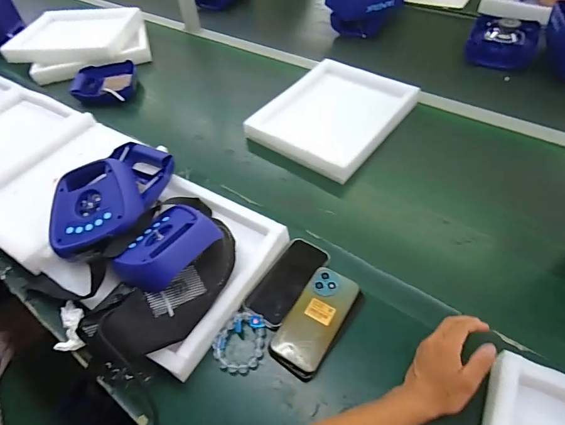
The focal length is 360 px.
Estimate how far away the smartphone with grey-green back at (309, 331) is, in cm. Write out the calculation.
Edges: (341, 275), (287, 369)
Actual span ≈ 16.6 cm
Span in pixels = sqrt((341 - 287)^2 + (369 - 275)^2) = 108 px
Distance from the camera = focal length * actual span / span in pixels = 360 * 16.6 / 108 = 55.3 cm
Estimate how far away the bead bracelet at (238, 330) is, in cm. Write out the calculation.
Edges: (244, 310), (244, 375)
Actual span ≈ 9.6 cm
Span in pixels = 375 - 310 = 65 px
Distance from the camera = focal length * actual span / span in pixels = 360 * 9.6 / 65 = 53.2 cm
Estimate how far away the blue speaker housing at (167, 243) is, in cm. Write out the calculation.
Edges: (126, 283), (204, 213)
Actual span ≈ 16.7 cm
Span in pixels = sqrt((204 - 126)^2 + (283 - 213)^2) = 105 px
Distance from the camera = focal length * actual span / span in pixels = 360 * 16.7 / 105 = 57.3 cm
